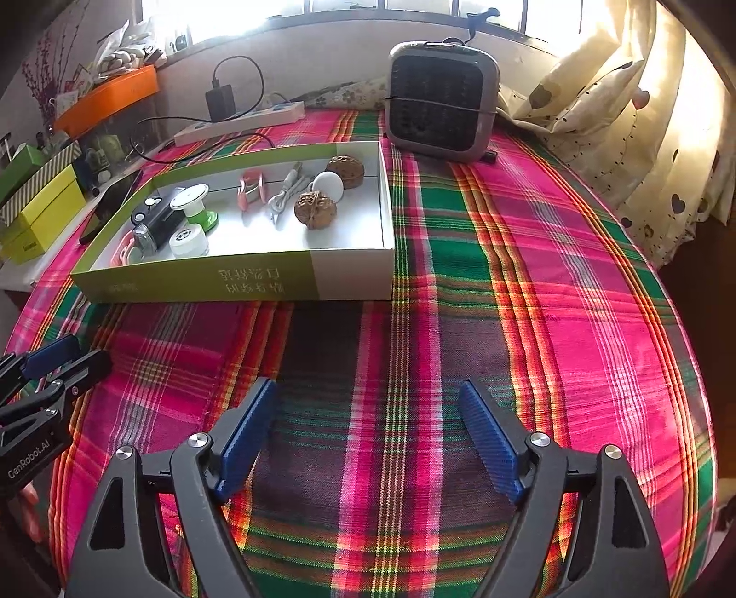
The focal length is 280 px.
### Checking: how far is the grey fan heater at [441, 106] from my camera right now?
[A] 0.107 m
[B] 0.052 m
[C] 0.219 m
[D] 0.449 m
C

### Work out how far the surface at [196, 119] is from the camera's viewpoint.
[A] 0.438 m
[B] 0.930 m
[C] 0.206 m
A

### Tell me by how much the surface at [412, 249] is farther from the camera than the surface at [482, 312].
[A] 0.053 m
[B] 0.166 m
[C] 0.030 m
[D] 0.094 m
C

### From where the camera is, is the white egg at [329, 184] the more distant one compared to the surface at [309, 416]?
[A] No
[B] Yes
B

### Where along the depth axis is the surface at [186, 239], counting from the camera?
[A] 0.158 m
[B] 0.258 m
A

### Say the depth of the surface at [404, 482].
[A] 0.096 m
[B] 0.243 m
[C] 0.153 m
A

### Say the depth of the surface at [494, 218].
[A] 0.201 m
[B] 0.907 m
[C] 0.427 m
A

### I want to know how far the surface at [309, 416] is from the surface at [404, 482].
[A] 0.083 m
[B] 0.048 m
B

